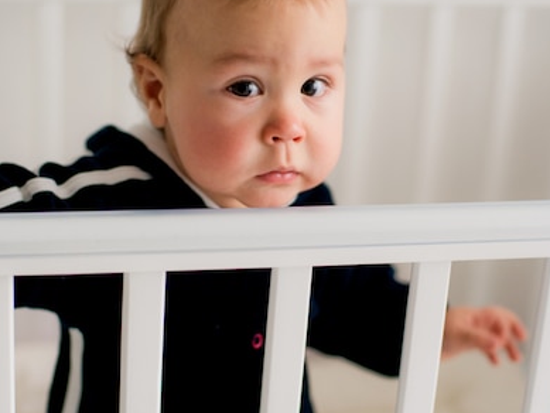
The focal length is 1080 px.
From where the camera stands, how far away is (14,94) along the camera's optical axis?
1364 millimetres

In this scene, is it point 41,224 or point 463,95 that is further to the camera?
point 463,95

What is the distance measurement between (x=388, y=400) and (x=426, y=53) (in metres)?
0.48

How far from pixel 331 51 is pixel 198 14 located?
0.10 meters

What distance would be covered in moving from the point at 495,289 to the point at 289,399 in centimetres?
110

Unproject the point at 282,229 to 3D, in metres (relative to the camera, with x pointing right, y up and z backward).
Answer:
(0.00, -0.01, -0.61)

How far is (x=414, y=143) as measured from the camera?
61.8 inches

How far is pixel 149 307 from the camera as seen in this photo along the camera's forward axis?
0.61 metres

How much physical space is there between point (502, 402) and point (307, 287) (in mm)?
862

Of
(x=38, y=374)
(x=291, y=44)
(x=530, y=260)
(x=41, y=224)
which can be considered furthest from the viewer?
(x=530, y=260)

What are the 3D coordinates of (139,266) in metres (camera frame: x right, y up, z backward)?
(-0.08, -0.03, -0.60)

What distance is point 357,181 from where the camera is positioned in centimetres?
148

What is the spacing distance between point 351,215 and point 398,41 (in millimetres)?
920

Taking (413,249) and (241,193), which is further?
(241,193)

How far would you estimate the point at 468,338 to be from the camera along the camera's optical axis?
0.88 metres

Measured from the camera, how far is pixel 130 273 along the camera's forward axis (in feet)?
1.96

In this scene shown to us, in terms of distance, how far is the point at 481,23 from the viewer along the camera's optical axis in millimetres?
1515

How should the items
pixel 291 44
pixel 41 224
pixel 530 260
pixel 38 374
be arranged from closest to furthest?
pixel 41 224 < pixel 291 44 < pixel 38 374 < pixel 530 260

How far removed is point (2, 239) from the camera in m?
0.57

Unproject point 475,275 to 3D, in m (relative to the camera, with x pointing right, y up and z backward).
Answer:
(0.29, -0.10, -1.57)

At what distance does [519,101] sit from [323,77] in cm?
88

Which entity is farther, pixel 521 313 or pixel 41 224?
pixel 521 313

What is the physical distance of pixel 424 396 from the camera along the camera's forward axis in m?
0.67
